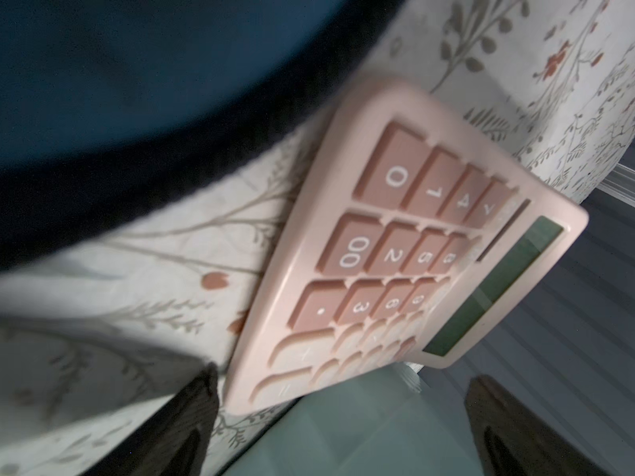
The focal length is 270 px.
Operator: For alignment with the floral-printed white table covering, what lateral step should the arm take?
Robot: 5.3 cm left
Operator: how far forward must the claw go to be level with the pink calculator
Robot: About 1.5 cm
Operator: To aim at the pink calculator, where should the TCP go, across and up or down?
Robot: 2.9 cm right, 5.1 cm up
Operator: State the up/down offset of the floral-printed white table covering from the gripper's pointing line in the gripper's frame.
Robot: 4.5 cm up
